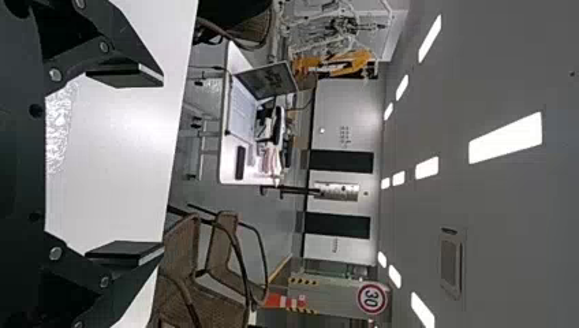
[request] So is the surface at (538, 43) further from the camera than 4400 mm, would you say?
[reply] no
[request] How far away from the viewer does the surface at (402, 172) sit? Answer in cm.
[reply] 701.3 cm from the camera.
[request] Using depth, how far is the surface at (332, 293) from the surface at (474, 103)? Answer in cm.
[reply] Approximately 574.5 cm.
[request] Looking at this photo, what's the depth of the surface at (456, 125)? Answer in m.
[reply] Around 3.989 m.
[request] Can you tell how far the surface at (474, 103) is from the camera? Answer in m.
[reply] Maybe 3.514 m.
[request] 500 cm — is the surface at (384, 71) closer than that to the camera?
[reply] no
